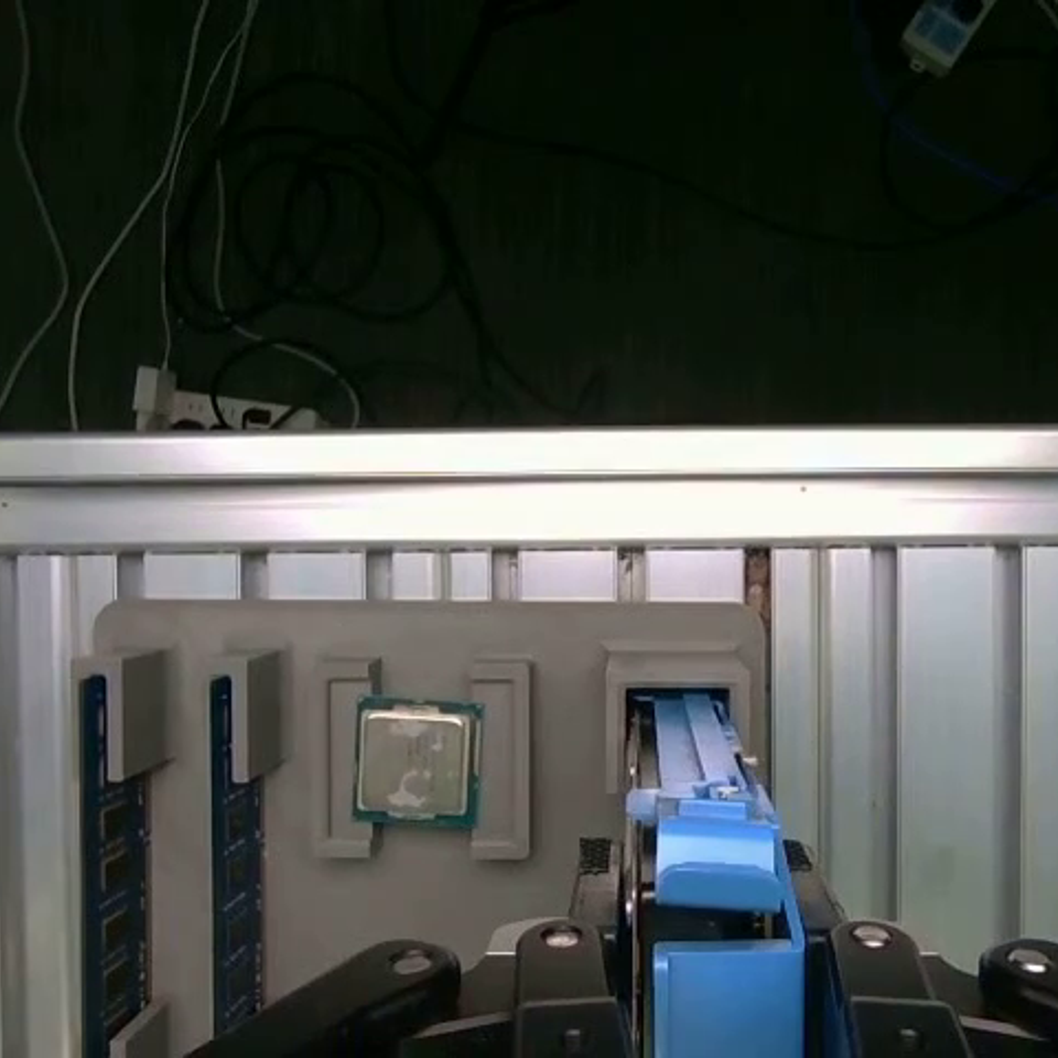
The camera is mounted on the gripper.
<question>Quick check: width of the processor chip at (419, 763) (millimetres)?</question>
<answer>~36 mm</answer>
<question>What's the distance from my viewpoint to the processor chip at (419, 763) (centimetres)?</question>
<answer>~25.5 cm</answer>
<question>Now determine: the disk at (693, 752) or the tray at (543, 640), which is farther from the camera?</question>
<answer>the tray</answer>
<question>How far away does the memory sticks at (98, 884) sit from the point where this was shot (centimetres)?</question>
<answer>~24.4 cm</answer>
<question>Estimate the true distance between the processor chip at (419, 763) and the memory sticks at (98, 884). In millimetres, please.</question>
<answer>~95 mm</answer>
